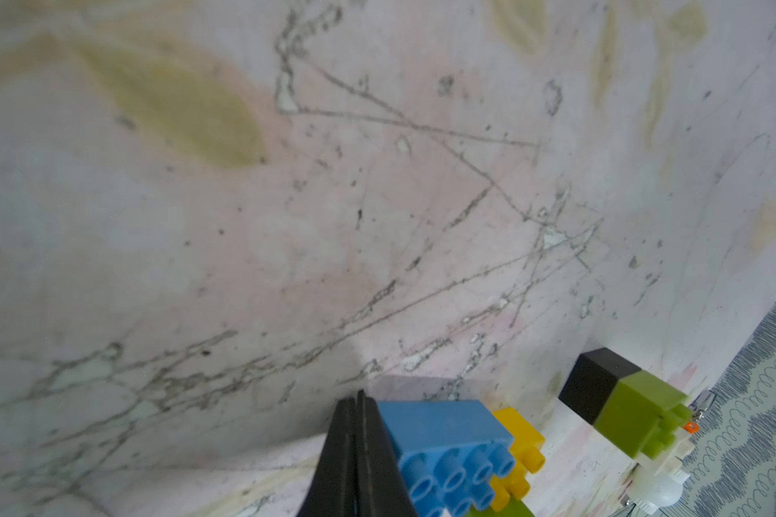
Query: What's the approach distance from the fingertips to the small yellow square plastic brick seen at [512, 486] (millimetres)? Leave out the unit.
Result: 8
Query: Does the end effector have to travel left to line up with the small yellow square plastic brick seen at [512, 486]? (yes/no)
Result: no
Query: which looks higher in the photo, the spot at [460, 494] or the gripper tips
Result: the gripper tips
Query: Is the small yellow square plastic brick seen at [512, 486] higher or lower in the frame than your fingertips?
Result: lower
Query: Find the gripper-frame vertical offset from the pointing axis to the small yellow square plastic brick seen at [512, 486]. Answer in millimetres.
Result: down: 56
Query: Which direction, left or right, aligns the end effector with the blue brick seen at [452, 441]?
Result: right
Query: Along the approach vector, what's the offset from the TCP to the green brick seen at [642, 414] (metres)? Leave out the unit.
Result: 0.031
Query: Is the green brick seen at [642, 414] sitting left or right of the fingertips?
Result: right
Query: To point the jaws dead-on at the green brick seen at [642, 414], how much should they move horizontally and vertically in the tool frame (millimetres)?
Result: right: 141, down: 43
